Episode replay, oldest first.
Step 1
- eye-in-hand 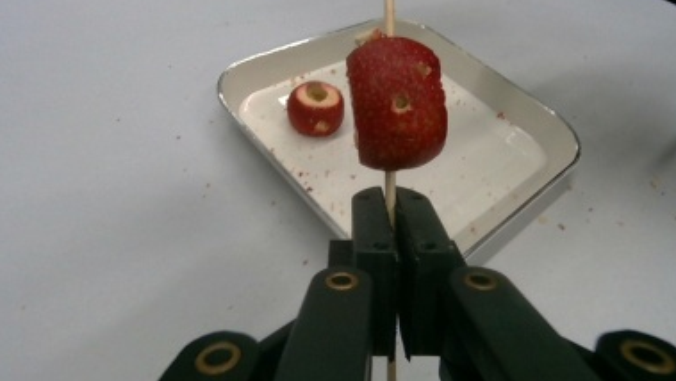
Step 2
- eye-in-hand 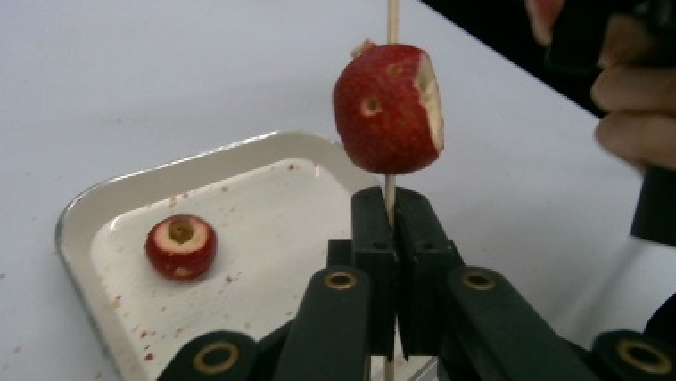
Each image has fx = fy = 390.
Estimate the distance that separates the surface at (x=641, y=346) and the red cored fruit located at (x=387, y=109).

A string stretched from the surface at (x=641, y=346) to the red cored fruit located at (x=387, y=109) would measure 0.055 m.

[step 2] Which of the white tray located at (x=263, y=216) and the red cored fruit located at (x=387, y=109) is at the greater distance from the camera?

Checking the white tray located at (x=263, y=216) against the red cored fruit located at (x=387, y=109), the farther from the camera turns out to be the white tray.

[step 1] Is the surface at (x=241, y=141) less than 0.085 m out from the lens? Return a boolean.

False

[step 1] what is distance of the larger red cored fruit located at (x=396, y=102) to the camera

The camera is separated from the larger red cored fruit located at (x=396, y=102) by 0.071 m.

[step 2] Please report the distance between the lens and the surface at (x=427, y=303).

The depth at the surface at (x=427, y=303) is 0.071 m.

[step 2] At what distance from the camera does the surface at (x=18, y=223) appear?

From where the picture was taken, the surface at (x=18, y=223) is about 0.176 m away.

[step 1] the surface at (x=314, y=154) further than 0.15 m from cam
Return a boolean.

True

